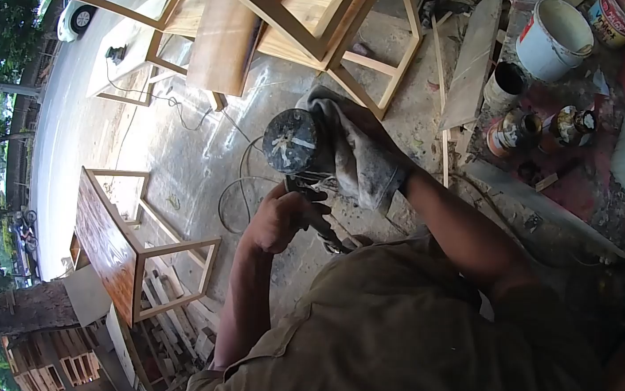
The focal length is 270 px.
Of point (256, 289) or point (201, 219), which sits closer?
point (256, 289)

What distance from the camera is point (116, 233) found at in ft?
4.139

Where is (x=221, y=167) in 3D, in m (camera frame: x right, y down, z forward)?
(-0.630, -0.193, 1.793)

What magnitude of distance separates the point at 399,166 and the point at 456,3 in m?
1.445

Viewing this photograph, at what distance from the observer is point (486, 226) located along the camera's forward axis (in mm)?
317

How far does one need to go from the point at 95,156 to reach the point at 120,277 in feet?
8.744

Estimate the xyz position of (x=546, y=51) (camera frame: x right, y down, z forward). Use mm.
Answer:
(544, -354, 397)

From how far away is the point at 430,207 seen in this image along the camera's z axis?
0.347 m

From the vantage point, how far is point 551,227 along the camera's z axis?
108.7cm

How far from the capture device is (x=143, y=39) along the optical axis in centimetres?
122.2

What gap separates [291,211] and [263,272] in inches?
4.21

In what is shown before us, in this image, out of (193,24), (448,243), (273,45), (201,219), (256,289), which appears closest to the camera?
(448,243)

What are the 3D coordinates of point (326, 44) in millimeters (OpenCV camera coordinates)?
(31, -423, 681)

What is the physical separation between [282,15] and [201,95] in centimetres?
166.8

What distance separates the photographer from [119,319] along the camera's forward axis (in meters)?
1.666

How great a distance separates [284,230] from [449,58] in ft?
4.350

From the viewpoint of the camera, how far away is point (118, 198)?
2455 mm

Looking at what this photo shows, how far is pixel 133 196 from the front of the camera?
229.4 centimetres

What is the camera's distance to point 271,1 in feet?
1.517

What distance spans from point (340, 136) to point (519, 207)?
1356mm

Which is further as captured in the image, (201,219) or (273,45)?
(201,219)

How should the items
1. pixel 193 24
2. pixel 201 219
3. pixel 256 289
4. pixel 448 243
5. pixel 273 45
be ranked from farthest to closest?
pixel 201 219
pixel 193 24
pixel 273 45
pixel 256 289
pixel 448 243

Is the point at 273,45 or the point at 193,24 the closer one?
the point at 273,45
